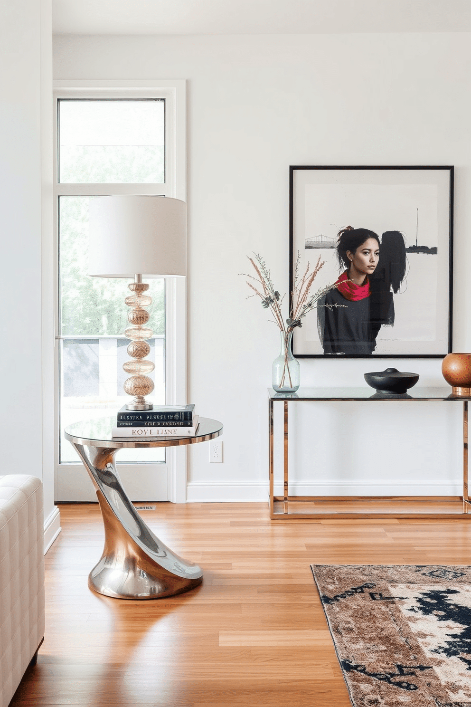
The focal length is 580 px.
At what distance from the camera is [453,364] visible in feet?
10.4

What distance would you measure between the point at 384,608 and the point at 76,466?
2048 mm

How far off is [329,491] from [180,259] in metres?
1.85

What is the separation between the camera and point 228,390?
3467mm

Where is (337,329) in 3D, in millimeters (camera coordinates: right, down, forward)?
(603, -142, 3430)

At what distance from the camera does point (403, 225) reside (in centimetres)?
340

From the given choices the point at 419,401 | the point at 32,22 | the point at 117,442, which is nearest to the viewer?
the point at 117,442

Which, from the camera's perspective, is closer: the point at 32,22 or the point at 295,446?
the point at 32,22

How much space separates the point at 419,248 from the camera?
11.2 feet

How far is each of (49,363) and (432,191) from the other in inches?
92.8

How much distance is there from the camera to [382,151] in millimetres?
3395

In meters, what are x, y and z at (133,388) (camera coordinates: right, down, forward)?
(-0.41, 0.14, 2.31)

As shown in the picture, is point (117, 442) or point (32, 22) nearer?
point (117, 442)

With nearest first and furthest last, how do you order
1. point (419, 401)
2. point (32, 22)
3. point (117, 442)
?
point (117, 442) → point (32, 22) → point (419, 401)

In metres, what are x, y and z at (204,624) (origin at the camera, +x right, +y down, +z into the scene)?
(-0.11, 0.95, 2.02)

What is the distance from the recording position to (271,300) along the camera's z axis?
3225 mm

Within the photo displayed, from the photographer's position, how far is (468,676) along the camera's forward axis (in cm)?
170

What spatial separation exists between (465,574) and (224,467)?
1.51m

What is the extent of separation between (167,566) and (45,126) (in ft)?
6.88

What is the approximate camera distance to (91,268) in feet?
7.39

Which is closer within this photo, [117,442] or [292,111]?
[117,442]

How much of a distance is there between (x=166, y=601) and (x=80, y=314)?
1.88m

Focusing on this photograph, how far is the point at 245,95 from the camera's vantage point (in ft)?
11.1
